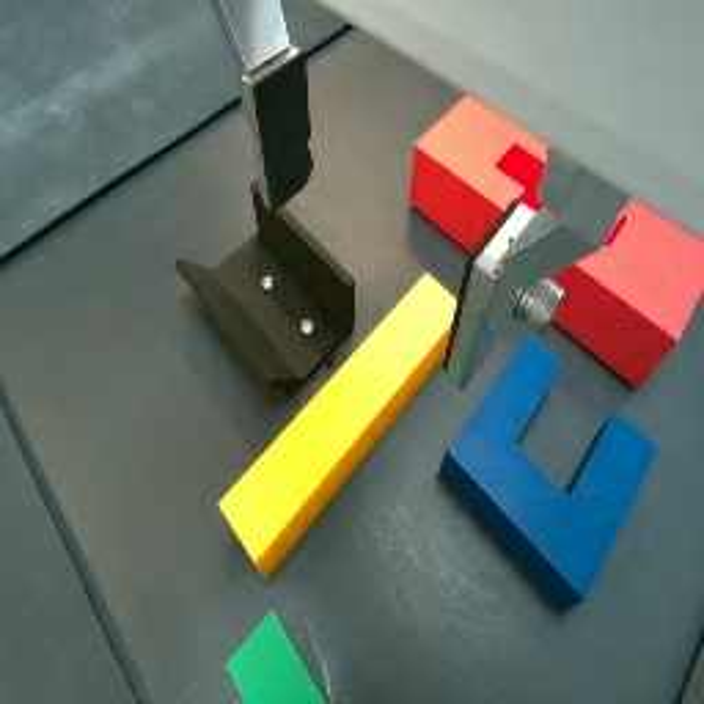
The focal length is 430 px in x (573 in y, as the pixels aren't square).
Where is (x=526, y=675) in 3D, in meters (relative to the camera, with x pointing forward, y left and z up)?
(0.252, -0.108, -0.144)

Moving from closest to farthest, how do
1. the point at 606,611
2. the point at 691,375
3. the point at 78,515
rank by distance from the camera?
1. the point at 606,611
2. the point at 78,515
3. the point at 691,375

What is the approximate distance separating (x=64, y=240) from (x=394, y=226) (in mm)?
314

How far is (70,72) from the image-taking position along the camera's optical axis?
0.41 m

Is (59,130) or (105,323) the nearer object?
(105,323)

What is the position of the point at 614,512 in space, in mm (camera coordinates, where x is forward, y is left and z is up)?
(262, -167, -75)

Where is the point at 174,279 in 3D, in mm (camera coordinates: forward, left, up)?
(384, 152, 49)

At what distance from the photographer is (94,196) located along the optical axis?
429 millimetres

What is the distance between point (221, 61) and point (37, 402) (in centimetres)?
32.8

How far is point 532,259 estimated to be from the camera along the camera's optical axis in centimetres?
10.4

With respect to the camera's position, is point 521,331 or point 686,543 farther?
point 521,331

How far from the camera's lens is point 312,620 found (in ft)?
0.87

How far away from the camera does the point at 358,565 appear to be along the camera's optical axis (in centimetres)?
27.9

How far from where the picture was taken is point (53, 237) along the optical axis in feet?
1.33

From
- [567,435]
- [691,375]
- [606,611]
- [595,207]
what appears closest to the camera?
[595,207]

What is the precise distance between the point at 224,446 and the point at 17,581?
0.432 ft

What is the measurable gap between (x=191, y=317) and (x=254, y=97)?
25.8 cm

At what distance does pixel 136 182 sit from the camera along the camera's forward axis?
438mm

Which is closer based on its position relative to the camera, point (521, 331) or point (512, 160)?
point (521, 331)

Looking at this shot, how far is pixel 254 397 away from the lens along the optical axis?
332mm

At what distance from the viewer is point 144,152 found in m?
0.44

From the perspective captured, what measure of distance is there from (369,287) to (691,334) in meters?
0.27

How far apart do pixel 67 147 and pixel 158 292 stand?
153mm
